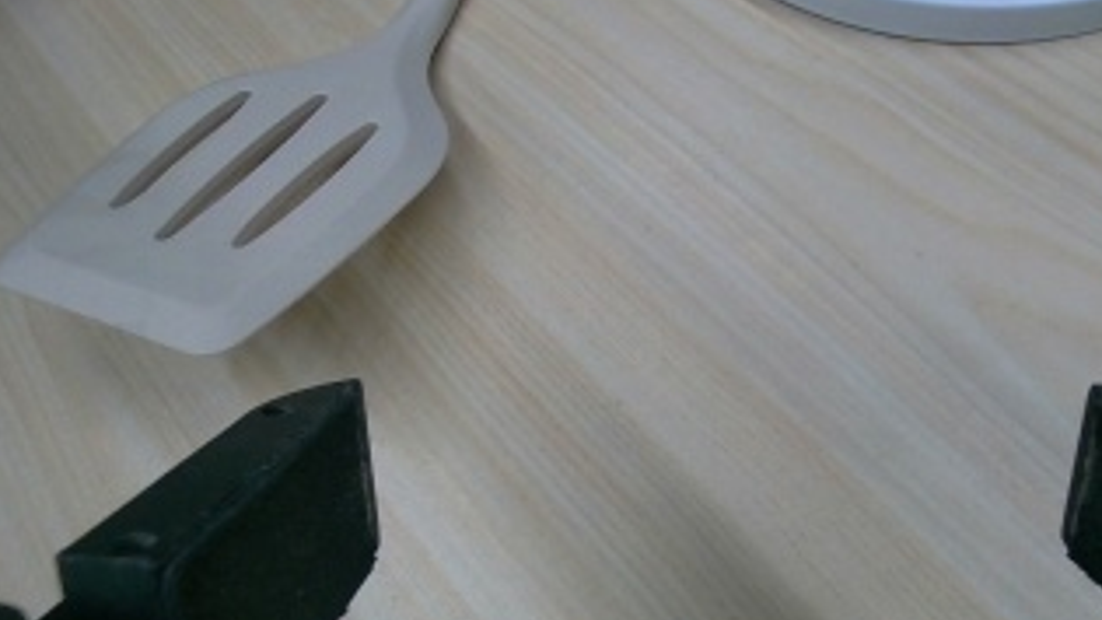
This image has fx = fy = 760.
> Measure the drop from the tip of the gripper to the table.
0.063 m
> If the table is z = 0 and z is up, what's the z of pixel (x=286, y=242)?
0.036 m
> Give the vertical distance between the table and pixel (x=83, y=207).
0.040 m
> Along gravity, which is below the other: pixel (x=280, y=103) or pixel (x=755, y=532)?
pixel (x=755, y=532)
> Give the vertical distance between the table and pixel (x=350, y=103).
0.023 m
